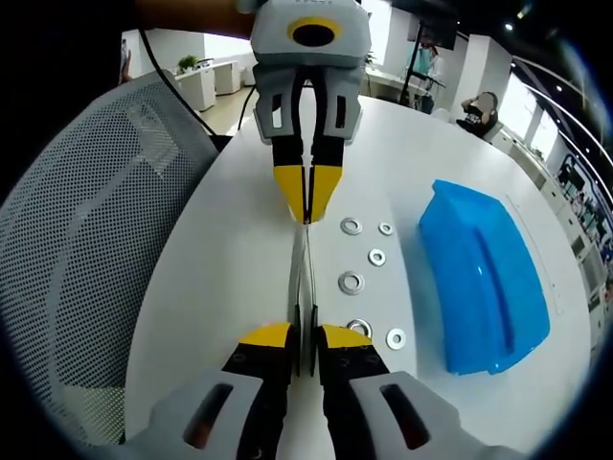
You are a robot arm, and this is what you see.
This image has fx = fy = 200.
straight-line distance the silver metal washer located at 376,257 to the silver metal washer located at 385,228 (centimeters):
4
